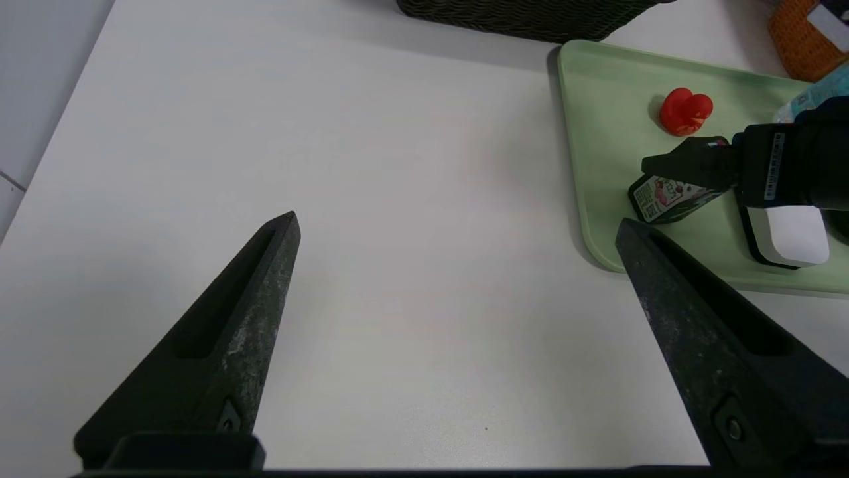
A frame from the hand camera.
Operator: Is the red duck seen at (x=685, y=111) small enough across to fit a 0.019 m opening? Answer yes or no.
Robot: No
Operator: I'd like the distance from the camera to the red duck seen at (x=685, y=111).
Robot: Maybe 42 cm.
